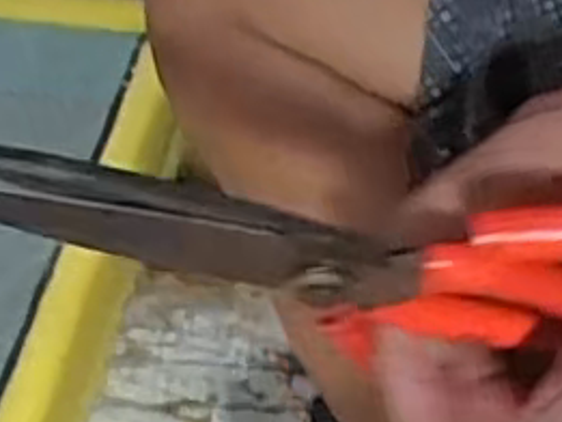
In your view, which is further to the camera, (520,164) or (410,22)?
(410,22)

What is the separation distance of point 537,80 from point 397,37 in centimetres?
5.4

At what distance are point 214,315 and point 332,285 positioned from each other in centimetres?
32.4

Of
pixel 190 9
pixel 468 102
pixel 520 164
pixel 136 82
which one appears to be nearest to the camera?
pixel 520 164

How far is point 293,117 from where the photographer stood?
16.14 inches

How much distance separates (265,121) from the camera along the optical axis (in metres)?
0.41

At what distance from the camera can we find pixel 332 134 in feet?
1.32

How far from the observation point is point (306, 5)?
1.353 ft

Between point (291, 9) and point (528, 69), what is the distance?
0.09m

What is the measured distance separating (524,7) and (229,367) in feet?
0.74

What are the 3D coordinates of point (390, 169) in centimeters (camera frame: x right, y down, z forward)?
(3.6, -1.4, 39.5)

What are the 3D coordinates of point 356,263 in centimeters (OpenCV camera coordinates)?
(1.4, 1.0, 22.3)

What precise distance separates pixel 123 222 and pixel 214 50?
231 millimetres

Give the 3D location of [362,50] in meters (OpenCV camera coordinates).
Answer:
(0.028, -0.056, 0.416)

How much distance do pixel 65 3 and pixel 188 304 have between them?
6.47 inches

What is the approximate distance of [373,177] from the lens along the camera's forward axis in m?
0.40

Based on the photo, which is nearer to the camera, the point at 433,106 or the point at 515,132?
the point at 515,132

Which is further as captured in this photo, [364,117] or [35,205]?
[364,117]

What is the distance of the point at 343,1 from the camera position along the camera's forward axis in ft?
1.35

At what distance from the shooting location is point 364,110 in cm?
40.8

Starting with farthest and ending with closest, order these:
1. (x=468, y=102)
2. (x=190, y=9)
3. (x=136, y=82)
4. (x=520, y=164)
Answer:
1. (x=136, y=82)
2. (x=190, y=9)
3. (x=468, y=102)
4. (x=520, y=164)

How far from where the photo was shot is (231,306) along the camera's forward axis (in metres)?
0.54

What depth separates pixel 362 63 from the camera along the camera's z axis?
41.6 cm
